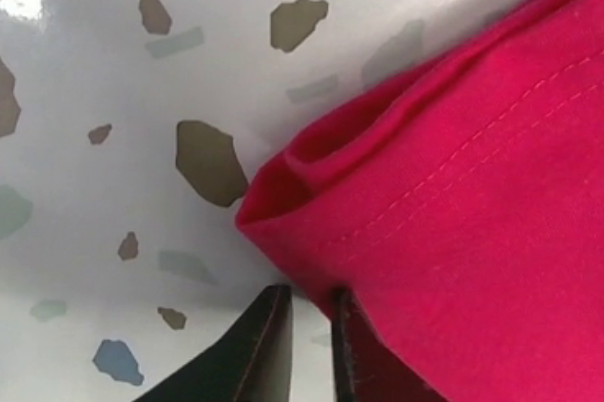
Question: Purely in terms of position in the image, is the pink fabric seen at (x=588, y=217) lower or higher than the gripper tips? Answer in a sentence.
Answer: In the image, the pink fabric seen at (x=588, y=217) appears higher than the gripper tips.

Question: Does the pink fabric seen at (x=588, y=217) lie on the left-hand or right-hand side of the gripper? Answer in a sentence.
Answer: Compared with the jaws, the pink fabric seen at (x=588, y=217) is off to the right.

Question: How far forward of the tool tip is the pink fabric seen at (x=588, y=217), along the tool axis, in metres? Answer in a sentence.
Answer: Along the gripper's pointing direction, the pink fabric seen at (x=588, y=217) lies ahead of the fingertips by 0.013 metres.

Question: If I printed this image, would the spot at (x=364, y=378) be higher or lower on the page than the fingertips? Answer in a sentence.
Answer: In the image, the spot at (x=364, y=378) appears lower than the fingertips.

